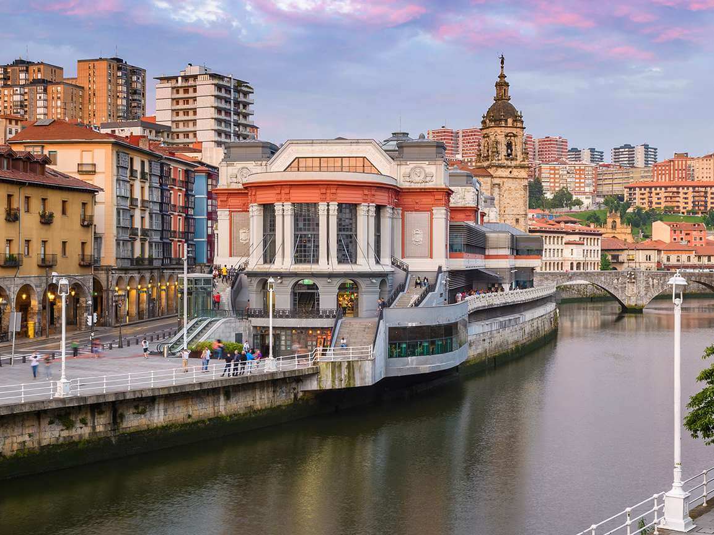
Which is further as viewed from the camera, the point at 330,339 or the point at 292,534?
the point at 330,339

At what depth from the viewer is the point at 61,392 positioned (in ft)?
128

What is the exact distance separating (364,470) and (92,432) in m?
11.2

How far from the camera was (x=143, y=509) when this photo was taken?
35.1 metres

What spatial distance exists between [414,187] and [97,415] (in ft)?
116

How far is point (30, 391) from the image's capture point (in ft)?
131

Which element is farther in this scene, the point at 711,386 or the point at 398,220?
the point at 398,220

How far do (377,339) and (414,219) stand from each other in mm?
19756

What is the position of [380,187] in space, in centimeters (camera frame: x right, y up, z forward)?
(153, 527, 6567)

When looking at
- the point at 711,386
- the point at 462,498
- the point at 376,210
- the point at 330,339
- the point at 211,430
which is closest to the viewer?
the point at 711,386

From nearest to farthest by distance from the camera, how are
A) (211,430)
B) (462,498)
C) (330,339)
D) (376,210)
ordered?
(462,498) < (211,430) < (330,339) < (376,210)

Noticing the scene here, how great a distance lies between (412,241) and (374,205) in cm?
735

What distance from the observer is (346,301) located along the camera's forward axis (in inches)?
2471

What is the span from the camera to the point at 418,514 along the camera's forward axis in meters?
35.2

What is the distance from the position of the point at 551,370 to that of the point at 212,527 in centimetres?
4677

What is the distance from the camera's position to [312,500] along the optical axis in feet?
121

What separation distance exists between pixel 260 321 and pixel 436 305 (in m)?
11.9

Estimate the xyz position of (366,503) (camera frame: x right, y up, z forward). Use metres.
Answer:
(0.35, -8.63, 36.62)

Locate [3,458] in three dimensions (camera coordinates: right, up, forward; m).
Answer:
(-12.95, -7.01, 36.91)

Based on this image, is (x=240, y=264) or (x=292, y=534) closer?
(x=292, y=534)

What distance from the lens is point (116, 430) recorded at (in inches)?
1617

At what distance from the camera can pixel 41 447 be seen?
38.3 meters

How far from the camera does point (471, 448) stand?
4659 centimetres
